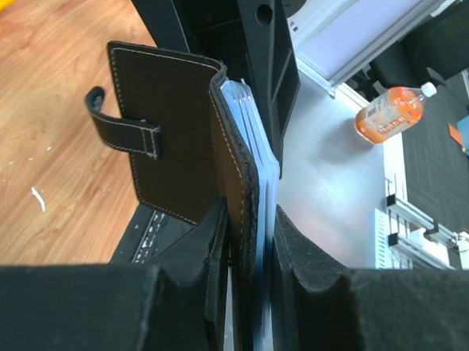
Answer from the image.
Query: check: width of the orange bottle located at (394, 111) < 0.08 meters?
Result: no
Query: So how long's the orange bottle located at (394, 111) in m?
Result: 0.204 meters
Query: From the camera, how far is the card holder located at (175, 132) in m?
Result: 0.174 meters
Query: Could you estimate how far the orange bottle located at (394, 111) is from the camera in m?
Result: 0.831 meters
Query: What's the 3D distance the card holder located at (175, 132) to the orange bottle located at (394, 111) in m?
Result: 0.767 meters
